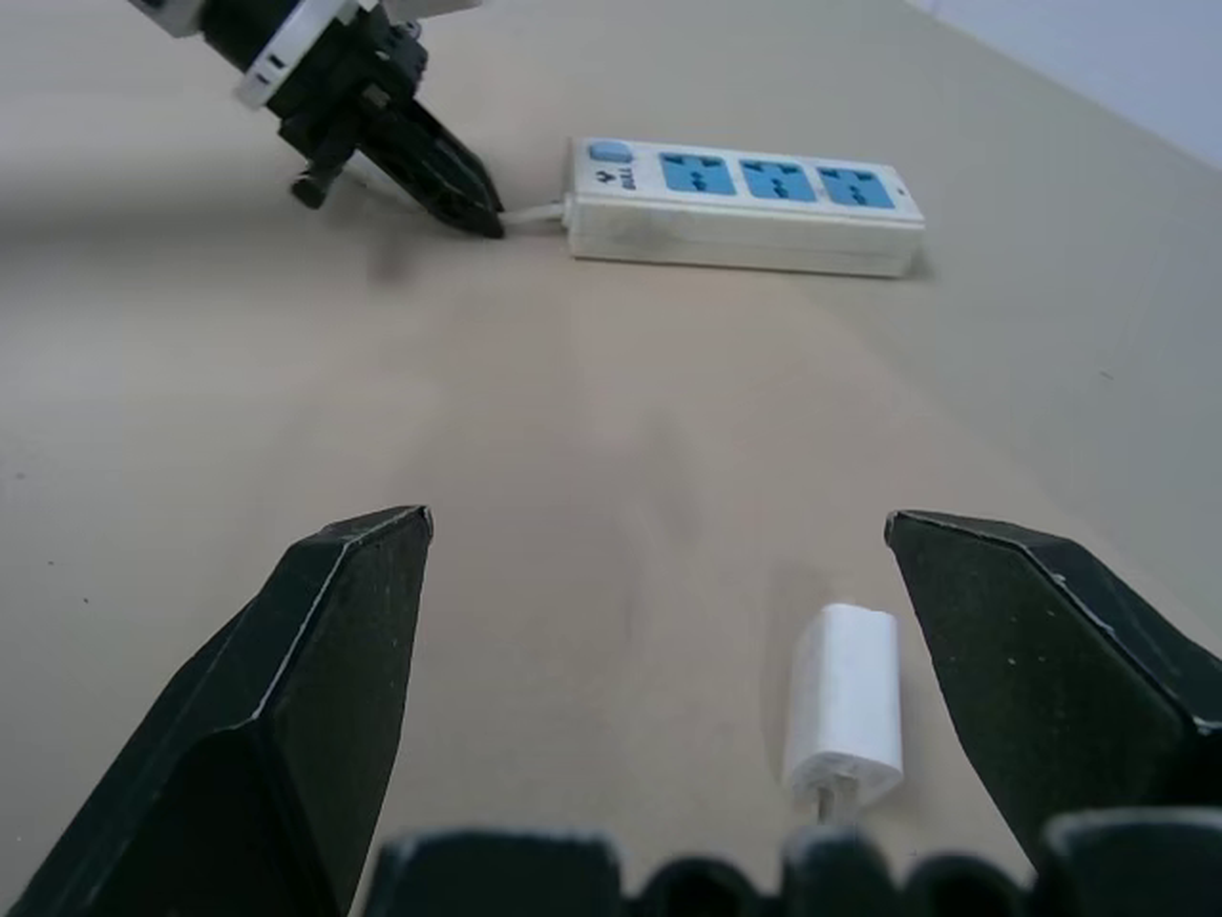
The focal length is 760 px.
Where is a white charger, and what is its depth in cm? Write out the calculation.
Pixel: (844, 723)
Edges: (842, 604), (842, 822)
Size in pixels = 822 - 604 = 218 px
Actual size ≈ 5.8 cm
Depth = focal length * actual size / size in pixels = 760 * 5.8 / 218 = 20.2 cm
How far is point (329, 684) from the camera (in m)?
0.067
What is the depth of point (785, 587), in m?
0.251
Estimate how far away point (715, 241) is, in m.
0.350
